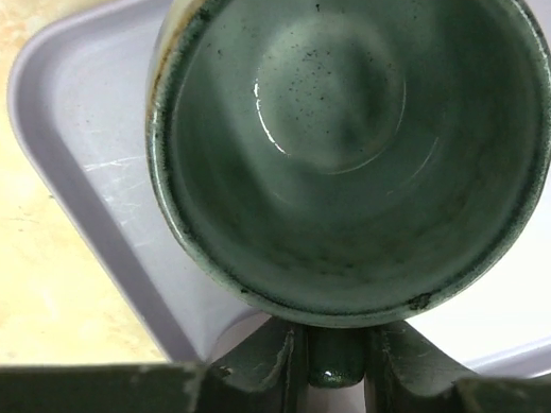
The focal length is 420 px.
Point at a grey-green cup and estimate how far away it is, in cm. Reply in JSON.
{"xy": [349, 137], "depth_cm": 12.2}
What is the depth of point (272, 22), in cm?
10.5
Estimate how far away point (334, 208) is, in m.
0.117
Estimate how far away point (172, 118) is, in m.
0.072
